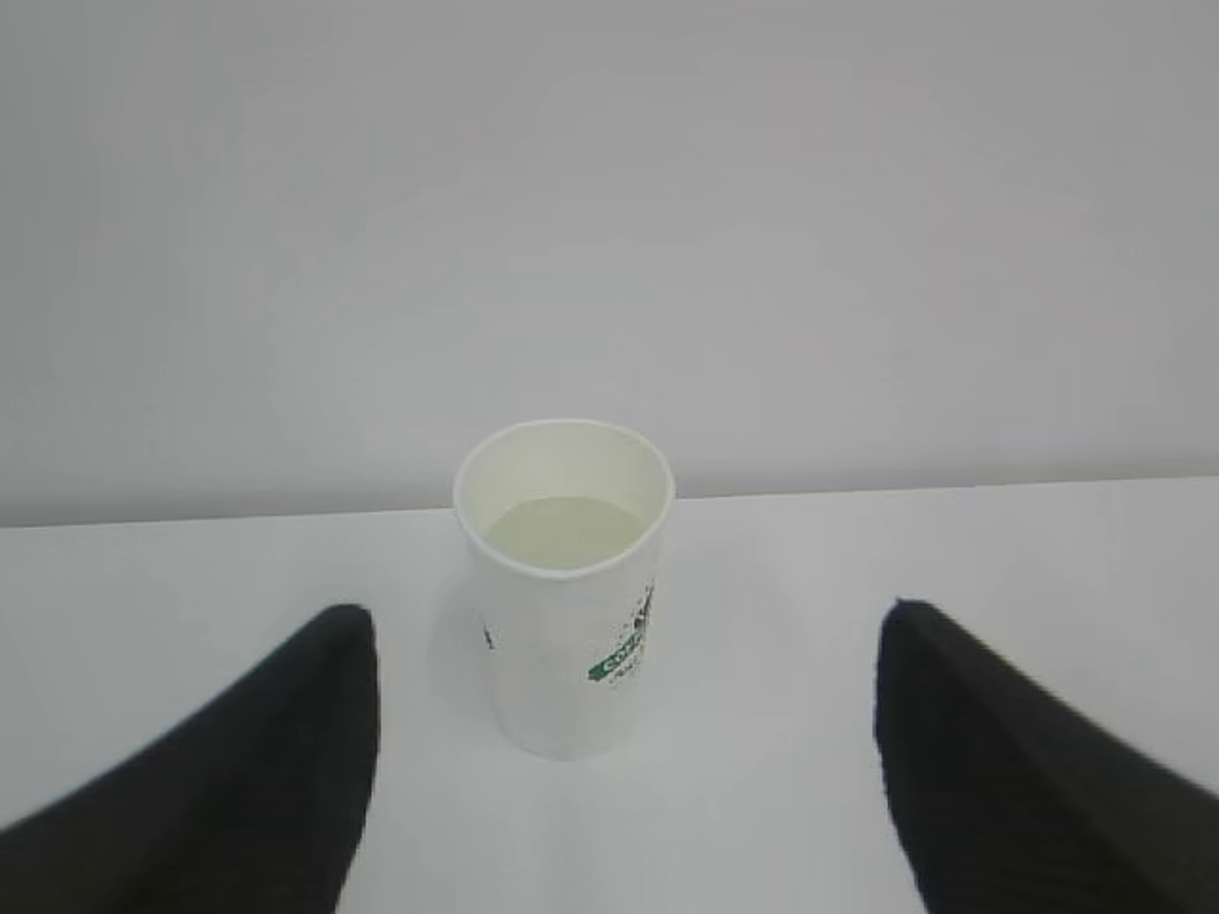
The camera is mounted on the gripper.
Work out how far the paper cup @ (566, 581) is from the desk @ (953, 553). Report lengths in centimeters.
26.7 centimeters
